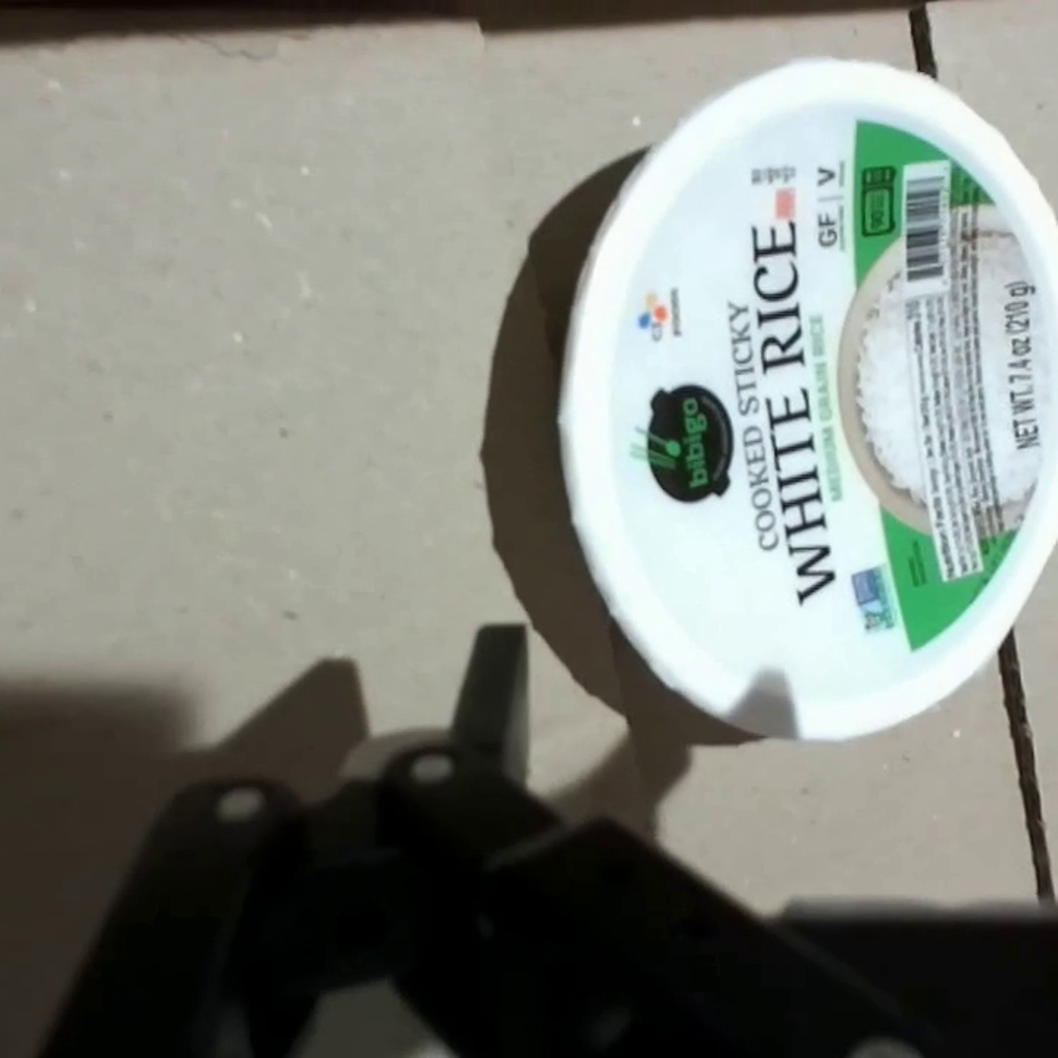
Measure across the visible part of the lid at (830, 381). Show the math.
True size ~ 13.6 cm
Endpoints: (791, 737), (865, 64)
Apparent size = sqrt((865 - 791)**2 + (737 - 64)**2) = 677 px
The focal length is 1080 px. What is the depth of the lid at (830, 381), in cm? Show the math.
Distance = focal length * true size / apparent size = 1080 * 13.6 / 677 = 21.7 cm
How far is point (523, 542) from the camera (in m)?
0.217
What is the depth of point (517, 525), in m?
0.217
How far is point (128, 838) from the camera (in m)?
0.187
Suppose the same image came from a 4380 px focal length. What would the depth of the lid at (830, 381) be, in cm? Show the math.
Distance = focal length * true size / apparent size = 4380 * 13.6 / 677 = 88.0 cm
